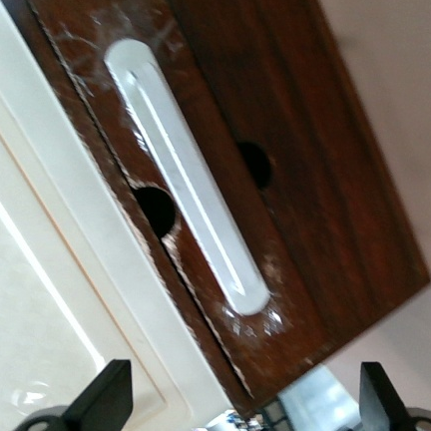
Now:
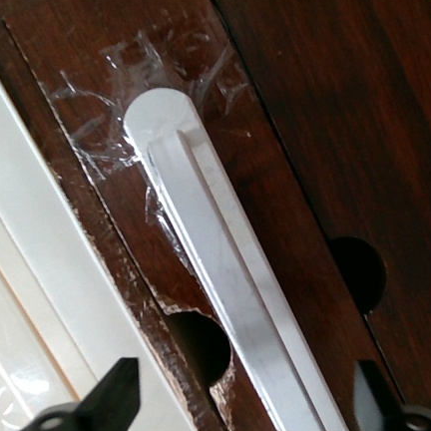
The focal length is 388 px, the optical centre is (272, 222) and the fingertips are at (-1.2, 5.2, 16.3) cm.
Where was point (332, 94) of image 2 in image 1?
[237, 54]
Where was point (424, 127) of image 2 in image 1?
[291, 77]
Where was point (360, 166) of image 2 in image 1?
[254, 98]
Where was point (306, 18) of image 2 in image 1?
[220, 7]
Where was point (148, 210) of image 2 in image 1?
[121, 117]
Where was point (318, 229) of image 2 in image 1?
[231, 136]
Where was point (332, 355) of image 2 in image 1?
[242, 217]
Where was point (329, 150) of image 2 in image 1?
[236, 87]
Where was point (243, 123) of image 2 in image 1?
[182, 66]
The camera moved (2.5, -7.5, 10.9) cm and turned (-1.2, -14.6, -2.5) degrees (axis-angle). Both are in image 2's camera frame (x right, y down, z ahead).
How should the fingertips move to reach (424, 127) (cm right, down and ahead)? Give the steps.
Match in image 1: (291, 77)
Lens distortion: small
Without the rotation = (291, 77) rotated by (1.2, 14.6, 2.5) degrees = (401, 63)
Shift in y = 63 - 127 = -64 px
Pixels from centre = 63 - 222 = -159 px
Depth = (focal length × move down - pixels from centre × move ahead) / shift = (388 × (-7.5) - (-159) × 10.9) / (-64) = (-2910 - (-1733.1)) / (-64) = -1176.9 / (-64) = 18.4 cm
Right of the camera = (x - centre x) × depth / focal length = (424 - 272) × 18.4 / 388 = 7.2 cm
Down from the camera = (y - centre y) × depth / focal length = (127 - 222) × 18.4 / 388 = -4.5 cm
From the fingertips = (right, down, depth) - fingertips = (7.2, -4.5, 18.4) - (-1.2, 5.2, 16.3) = (8.4, -9.7, 2.1) cm
Between the fingers? no
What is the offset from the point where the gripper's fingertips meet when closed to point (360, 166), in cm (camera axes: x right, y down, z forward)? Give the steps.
Match in image 1: (254, 98)
Lens distortion: small
Without the rotation = (254, 98) rotated by (1.2, 14.6, 2.5) degrees = (360, 87)
Shift in y = 87 - 166 = -79 px
Pixels from centre = 87 - 222 = -135 px
Depth = (focal length × move down - pixels from centre × move ahead) / shift = (388 × (-7.5) - (-135) × 10.9) / (-79) = (-2910 - (-1471.5)) / (-79) = -1438.5 / (-79) = 18.2 cm
Right of the camera = (x - centre x) × depth / focal length = (360 - 272) × 18.2 / 388 = 4.1 cm
Down from the camera = (y - centre y) × depth / focal length = (166 - 222) × 18.2 / 388 = -2.6 cm
From the fingertips = (right, down, depth) - fingertips = (4.1, -2.6, 18.2) - (-1.2, 5.2, 16.3) = (5.3, -7.8, 1.9) cm
Between the fingers? no
